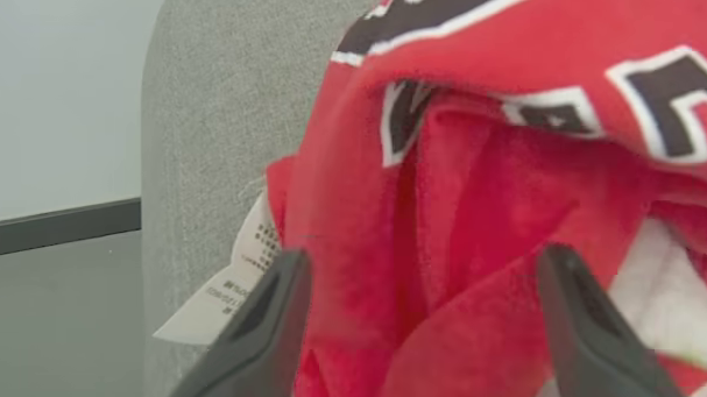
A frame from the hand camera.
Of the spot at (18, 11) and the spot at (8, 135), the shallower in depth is the spot at (18, 11).
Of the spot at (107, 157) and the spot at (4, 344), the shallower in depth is the spot at (4, 344).
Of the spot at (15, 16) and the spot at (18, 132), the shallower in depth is the spot at (15, 16).
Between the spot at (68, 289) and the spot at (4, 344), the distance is 68 mm.
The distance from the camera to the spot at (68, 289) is 537 mm.
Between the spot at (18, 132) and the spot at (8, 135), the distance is 10 mm.
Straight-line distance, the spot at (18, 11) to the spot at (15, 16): 7 mm.
